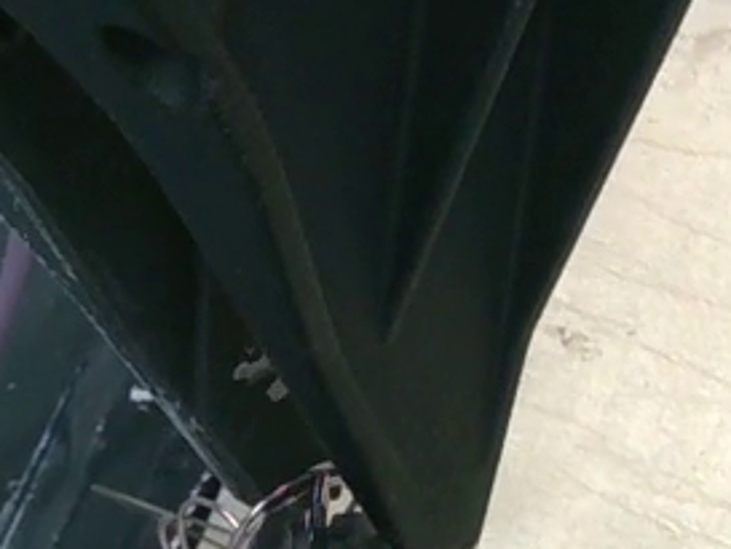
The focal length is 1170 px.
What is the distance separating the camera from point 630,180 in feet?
1.20

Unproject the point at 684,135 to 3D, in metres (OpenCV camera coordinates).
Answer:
(0.100, -0.044, 0.368)

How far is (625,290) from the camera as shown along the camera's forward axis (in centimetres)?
34.4

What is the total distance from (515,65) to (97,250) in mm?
50

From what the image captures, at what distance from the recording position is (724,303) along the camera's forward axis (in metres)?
0.33

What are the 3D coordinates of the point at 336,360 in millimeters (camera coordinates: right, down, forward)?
(-3, 8, 114)

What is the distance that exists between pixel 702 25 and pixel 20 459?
0.875 ft

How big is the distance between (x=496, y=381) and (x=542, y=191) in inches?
0.91

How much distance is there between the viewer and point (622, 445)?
0.32 meters

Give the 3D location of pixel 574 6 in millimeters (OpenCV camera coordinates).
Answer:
(23, -29, 128)

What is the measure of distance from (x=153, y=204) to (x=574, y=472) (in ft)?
0.70

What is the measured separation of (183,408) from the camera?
0.14 meters

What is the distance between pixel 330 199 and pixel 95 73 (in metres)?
0.03

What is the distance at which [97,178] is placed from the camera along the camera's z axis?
12.6 cm

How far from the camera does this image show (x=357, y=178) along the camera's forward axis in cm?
11.4

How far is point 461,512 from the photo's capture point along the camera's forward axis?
13.7 centimetres

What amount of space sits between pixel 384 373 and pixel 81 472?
26.5 centimetres

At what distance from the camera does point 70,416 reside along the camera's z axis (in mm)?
378
